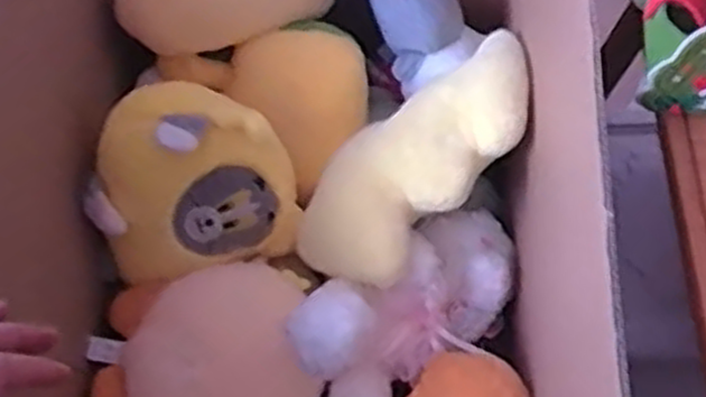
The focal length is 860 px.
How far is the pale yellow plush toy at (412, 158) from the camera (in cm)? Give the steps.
Edge pixels: (519, 39), (314, 270)
Physical size ≈ 28.4 cm
Apparent size = sqrt((519 - 314)^2 + (270 - 39)^2) = 309 px
Distance = focal length * physical size / apparent size = 860 * 28.4 / 309 = 79.0 cm
